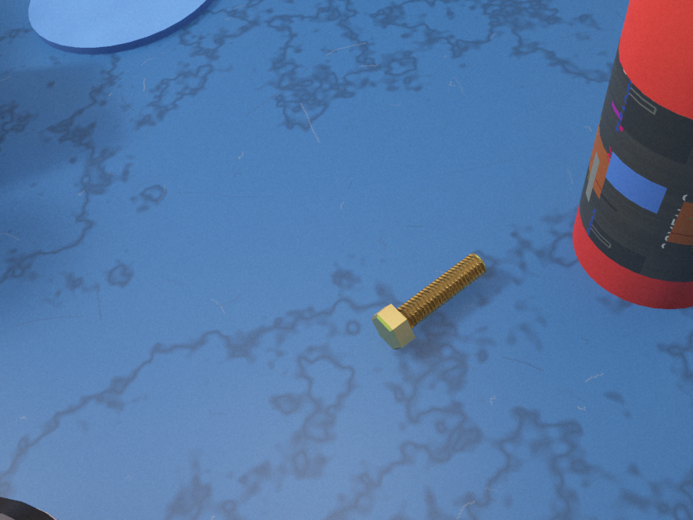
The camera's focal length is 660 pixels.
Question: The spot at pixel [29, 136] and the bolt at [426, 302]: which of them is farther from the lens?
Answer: spot at pixel [29, 136]

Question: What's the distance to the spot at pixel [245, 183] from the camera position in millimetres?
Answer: 251

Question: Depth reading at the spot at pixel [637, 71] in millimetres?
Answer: 148

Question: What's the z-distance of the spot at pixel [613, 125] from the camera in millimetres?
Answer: 166

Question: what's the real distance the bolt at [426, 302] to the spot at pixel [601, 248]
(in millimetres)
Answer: 54

